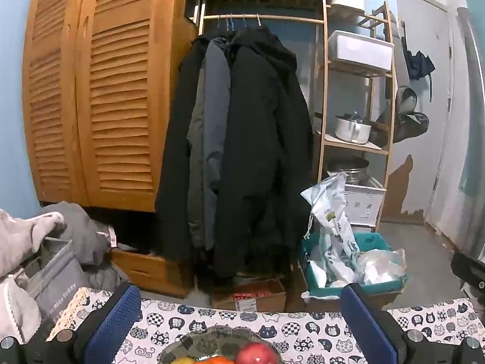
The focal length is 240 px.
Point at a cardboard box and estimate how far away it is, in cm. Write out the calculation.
Pixel: (274, 301)
Endpoints: (211, 295), (286, 295)
Size in pixels = 286 − 211 = 75 px
Physical size ≈ 29.3 cm
Depth = focal length × physical size / size in pixels = 240 × 29.3 / 75 = 93.8 cm
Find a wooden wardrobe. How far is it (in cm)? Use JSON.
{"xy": [108, 35], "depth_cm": 54.3}
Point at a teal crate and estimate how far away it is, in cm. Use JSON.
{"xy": [366, 240], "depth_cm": 85.7}
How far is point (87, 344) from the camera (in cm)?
6.3
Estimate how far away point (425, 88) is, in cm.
120.9
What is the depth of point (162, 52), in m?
0.57
